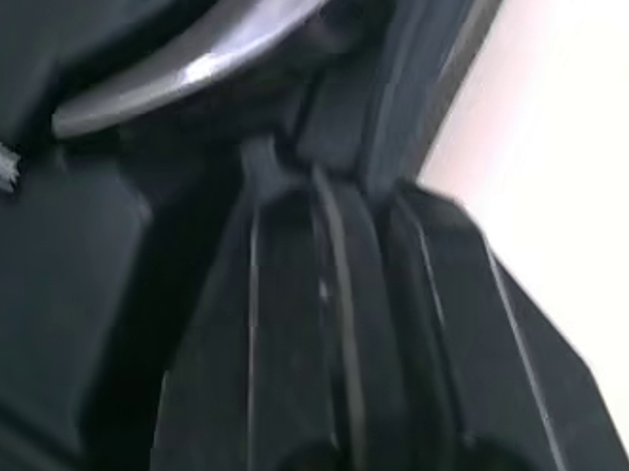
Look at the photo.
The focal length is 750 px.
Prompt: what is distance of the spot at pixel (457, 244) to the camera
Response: 0.073 m

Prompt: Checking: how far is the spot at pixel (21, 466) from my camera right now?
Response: 0.096 m

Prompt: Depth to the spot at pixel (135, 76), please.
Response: 0.091 m

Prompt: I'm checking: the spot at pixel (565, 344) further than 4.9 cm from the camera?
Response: yes

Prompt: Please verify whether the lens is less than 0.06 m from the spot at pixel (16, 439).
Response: no

